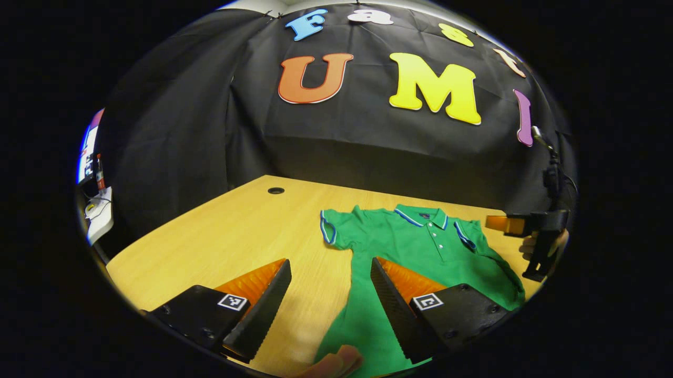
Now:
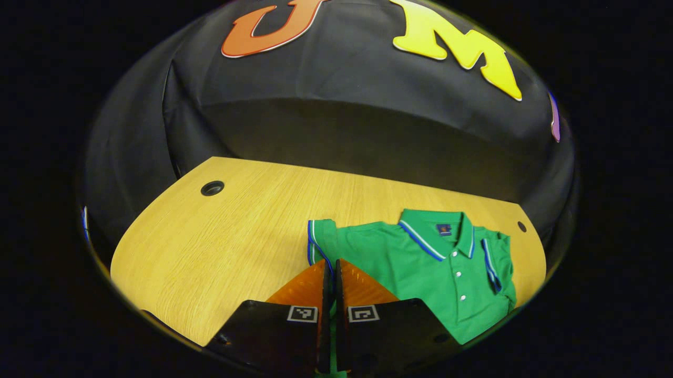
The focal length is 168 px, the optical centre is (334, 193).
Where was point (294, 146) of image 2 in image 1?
[329, 170]
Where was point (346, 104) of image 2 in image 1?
[362, 145]
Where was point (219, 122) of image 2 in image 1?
[276, 149]
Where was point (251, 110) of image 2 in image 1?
[303, 144]
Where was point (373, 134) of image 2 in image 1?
[378, 163]
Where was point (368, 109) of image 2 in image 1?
[375, 149]
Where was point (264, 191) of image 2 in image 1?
[312, 193]
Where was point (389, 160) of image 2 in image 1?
[388, 180]
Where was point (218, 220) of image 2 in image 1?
[286, 204]
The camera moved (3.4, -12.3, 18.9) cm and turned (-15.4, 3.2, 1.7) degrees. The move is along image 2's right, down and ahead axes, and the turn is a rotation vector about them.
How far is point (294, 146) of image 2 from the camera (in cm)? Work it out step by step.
Same point in image 1: (329, 170)
Lens distortion: too large to triangulate
Depth ≈ 34.5 cm
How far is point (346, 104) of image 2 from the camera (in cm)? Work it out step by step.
Same point in image 1: (362, 145)
Lens distortion: too large to triangulate
Depth ≈ 26.2 cm
